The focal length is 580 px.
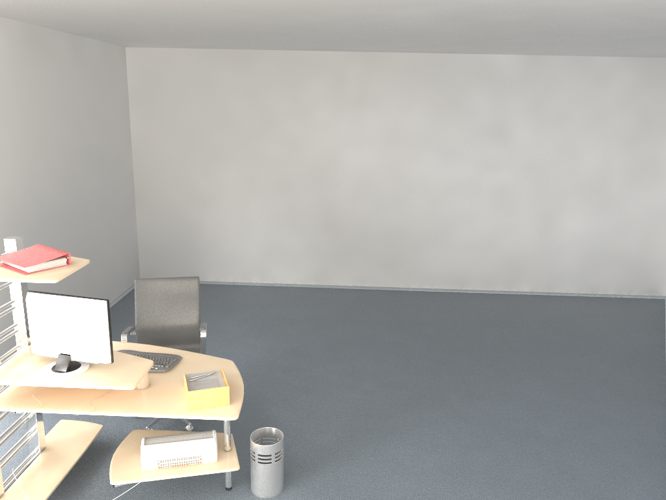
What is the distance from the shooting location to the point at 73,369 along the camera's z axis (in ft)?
10.6

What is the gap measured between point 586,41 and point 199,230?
4.97m

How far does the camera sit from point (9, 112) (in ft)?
15.5

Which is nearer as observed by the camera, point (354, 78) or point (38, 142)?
point (38, 142)

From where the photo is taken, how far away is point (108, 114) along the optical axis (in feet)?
21.7

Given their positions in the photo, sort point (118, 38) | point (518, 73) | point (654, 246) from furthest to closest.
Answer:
point (654, 246)
point (518, 73)
point (118, 38)

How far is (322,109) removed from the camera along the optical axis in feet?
23.4

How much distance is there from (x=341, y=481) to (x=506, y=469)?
1.13 meters

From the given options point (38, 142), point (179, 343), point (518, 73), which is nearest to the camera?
point (179, 343)

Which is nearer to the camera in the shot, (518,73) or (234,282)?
(518,73)

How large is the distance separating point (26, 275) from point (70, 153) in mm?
3138

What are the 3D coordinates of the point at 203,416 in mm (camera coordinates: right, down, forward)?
(-696, 899, 3110)

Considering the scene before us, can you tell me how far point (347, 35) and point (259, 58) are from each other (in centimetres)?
203

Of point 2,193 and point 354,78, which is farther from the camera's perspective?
point 354,78

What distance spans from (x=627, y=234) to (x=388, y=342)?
3.69 meters

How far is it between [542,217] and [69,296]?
5904 millimetres

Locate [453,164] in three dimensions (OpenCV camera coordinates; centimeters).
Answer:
(152, -107, 725)

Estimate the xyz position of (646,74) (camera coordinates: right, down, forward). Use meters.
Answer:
(3.75, -2.10, 6.90)

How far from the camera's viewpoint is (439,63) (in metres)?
6.96

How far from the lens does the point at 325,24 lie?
4.60 m

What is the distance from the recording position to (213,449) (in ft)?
11.2

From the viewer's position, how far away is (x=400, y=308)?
695 cm

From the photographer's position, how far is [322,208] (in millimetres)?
7448
